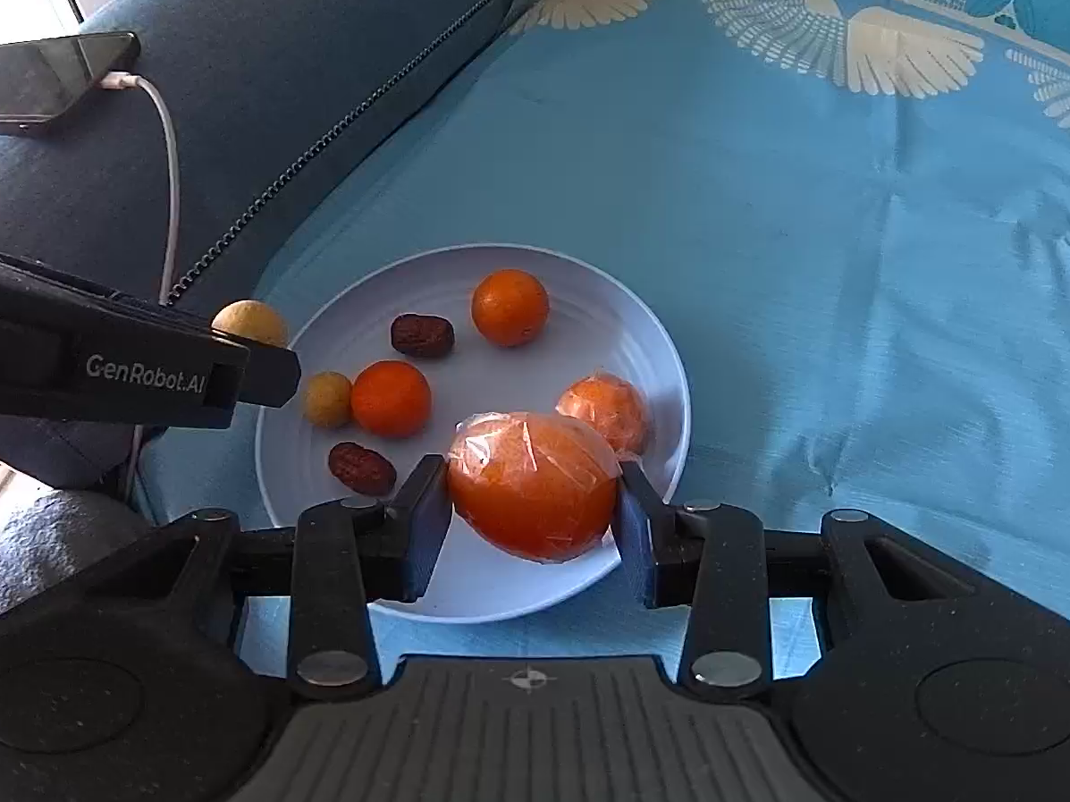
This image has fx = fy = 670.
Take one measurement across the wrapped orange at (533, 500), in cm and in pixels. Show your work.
Actual span: about 3.1 cm
Edge pixels: (533, 412), (533, 561)
Apparent span = 561 - 412 = 149 px
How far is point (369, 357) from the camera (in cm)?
33.9
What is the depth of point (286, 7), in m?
0.376
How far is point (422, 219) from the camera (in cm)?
40.1
